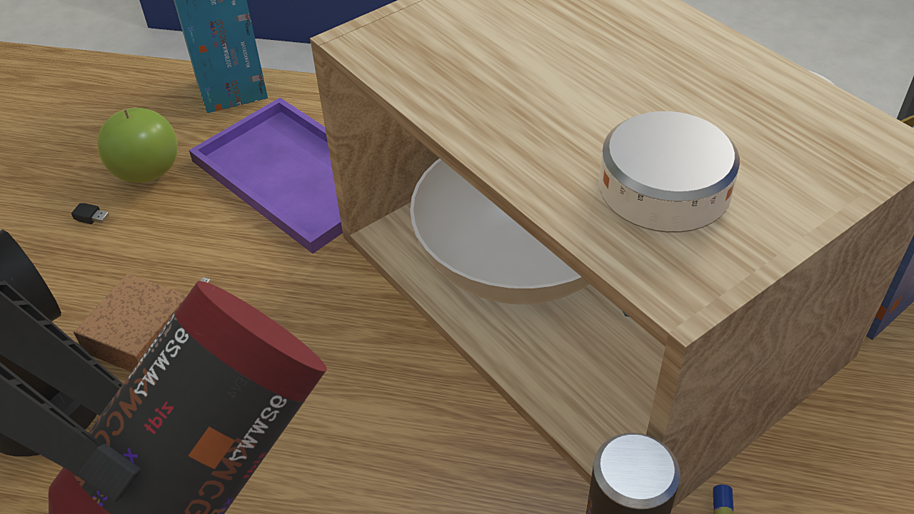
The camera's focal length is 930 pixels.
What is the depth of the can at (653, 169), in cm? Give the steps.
Actual span ≈ 8.2 cm
Edges: (601, 163), (736, 180)
Span in pixels = √((736 − 601)² + (180 − 163)²) = 136 px
Depth = focal length × actual span ÷ span in pixels = 930 × 8.2 ÷ 136 = 56.1 cm
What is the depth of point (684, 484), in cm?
68.1
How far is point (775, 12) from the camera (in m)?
2.436
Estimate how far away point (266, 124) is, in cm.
102.3
